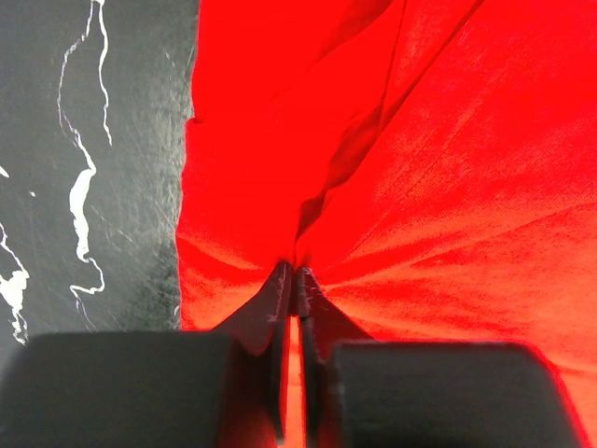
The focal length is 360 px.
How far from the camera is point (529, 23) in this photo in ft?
0.354

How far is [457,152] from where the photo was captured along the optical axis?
0.129 meters

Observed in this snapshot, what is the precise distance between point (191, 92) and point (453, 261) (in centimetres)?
12.5

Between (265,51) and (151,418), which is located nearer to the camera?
(151,418)

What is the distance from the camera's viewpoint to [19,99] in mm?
133

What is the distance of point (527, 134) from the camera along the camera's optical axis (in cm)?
12.6

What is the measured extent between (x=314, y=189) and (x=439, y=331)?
10.1 centimetres

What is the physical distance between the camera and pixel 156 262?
0.556ft

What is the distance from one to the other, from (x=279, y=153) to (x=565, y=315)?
15.6cm

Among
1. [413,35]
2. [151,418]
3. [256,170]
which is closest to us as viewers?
[151,418]

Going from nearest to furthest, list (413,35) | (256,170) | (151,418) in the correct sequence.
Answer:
(151,418) → (413,35) → (256,170)

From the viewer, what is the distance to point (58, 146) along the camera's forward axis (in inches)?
5.58

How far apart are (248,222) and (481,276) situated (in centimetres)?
10.6

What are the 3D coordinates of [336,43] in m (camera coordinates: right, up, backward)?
(0.011, 0.058, -0.114)

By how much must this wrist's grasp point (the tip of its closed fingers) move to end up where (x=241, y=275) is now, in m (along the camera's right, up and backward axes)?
(-0.023, -0.001, -0.004)

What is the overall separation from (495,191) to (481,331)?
80 millimetres

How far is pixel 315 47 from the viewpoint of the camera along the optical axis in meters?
0.115

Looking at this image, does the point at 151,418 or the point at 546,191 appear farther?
the point at 546,191

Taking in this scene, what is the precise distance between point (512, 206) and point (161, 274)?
155 mm

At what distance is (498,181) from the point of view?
0.135m

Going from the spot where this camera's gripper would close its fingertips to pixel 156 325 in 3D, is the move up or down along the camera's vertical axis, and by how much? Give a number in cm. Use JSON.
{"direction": "down", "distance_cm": 3.2}

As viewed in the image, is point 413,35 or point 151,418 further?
point 413,35

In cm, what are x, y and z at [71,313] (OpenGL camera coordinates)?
(-12.0, -4.5, -18.9)

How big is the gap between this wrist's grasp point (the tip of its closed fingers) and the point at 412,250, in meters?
0.050

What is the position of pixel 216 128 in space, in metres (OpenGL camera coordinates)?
(-0.029, 0.034, -0.126)

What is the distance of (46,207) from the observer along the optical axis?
15.6 cm

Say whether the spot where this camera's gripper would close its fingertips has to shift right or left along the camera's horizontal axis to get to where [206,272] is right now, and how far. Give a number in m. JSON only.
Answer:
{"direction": "left", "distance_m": 0.038}
